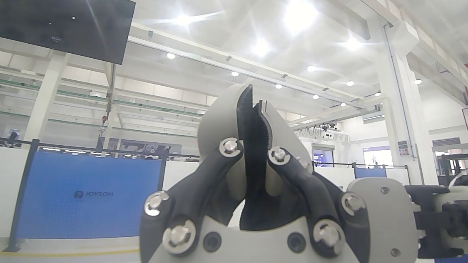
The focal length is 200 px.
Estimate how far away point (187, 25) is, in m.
5.08
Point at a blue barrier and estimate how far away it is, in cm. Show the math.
Pixel: (78, 196)
Endpoints: (86, 238), (92, 156)
Span in the image = sqrt((92 - 86)^2 + (238 - 156)^2) = 82 px
Actual span: about 94.9 cm
Distance = focal length * actual span / span in the image = 200 * 94.9 / 82 = 231.5 cm
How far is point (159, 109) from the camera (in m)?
6.97
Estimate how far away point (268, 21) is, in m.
5.19
